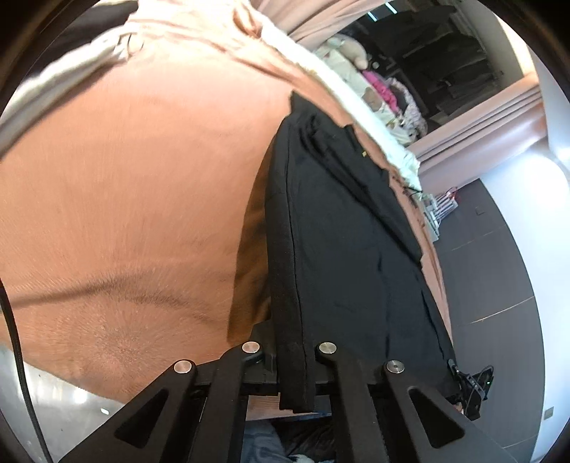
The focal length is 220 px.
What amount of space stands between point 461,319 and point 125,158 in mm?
1977

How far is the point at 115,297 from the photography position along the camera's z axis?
4.12 inches

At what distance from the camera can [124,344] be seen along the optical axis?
0.10 m

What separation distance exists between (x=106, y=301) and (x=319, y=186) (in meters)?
0.31

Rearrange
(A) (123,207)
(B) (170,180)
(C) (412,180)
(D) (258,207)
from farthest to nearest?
1. (C) (412,180)
2. (D) (258,207)
3. (B) (170,180)
4. (A) (123,207)

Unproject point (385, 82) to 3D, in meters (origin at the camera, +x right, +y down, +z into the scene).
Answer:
(0.863, -1.391, 1.322)

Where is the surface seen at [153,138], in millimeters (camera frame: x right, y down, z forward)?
(-127, -104, 166)

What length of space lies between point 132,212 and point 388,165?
41.53 inches

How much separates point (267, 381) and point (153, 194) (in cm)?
15.8

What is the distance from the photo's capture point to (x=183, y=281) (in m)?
0.14

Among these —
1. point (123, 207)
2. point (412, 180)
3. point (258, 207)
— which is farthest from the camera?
point (412, 180)

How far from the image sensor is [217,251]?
0.570ft

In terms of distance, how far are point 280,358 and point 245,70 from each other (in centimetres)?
55.3

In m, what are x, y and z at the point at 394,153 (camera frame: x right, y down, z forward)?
(0.623, -0.523, 1.042)

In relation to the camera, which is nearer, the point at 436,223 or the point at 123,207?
the point at 123,207

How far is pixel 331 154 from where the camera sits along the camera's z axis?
0.40 m

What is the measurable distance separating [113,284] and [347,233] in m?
0.30

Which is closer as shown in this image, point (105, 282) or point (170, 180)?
point (105, 282)

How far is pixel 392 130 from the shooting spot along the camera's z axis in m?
1.45

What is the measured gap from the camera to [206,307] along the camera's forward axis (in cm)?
14.7

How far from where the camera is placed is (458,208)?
160.4 cm

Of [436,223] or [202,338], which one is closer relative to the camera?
[202,338]

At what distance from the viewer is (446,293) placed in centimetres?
143.5
